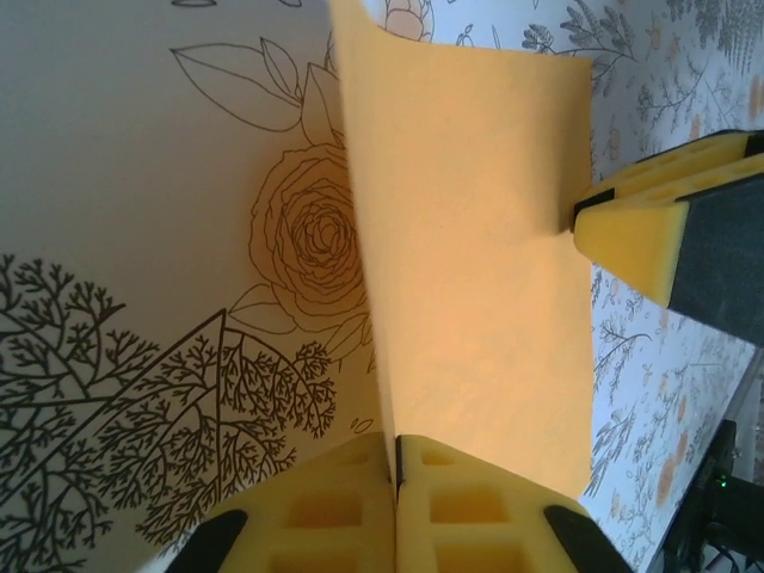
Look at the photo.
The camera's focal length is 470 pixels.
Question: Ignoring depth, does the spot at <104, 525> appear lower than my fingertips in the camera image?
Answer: Yes.

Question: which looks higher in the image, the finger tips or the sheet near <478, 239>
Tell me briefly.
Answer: The sheet near <478, 239> is higher in the image.

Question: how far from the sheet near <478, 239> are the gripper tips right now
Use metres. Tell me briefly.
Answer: 0.07 meters from the fingertips.

